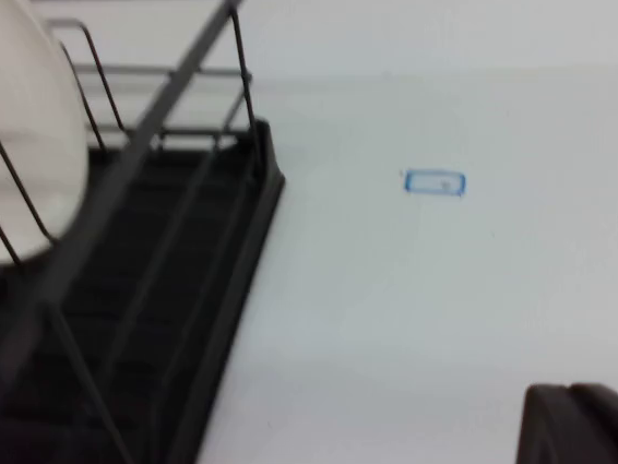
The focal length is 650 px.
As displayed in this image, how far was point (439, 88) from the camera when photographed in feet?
1.78

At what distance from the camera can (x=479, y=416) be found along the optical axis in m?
0.31

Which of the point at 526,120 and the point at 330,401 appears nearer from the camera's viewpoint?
the point at 330,401

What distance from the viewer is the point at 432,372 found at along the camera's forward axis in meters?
0.33

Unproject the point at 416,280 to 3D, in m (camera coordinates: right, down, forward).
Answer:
(0.062, 0.028, 0.381)

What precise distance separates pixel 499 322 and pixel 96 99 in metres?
0.39

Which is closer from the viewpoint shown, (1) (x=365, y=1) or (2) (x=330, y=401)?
(2) (x=330, y=401)

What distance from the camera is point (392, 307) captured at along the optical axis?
368mm

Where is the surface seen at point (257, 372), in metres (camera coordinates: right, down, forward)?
(-0.028, 0.075, 0.348)

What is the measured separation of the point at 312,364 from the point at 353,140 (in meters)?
0.21

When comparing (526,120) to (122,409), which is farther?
(526,120)

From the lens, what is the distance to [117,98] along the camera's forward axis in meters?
0.58

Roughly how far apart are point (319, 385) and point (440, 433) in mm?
65

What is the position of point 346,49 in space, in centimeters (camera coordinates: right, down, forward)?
(3.3, -15.9, 57.8)

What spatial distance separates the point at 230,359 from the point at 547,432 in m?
0.27

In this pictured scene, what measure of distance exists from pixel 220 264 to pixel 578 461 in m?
0.31

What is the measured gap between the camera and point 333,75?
0.58m

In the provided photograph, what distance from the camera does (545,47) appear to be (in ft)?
1.85

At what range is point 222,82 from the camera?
595mm

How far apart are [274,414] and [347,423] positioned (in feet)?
0.12

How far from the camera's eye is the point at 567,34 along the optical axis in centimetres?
55.6
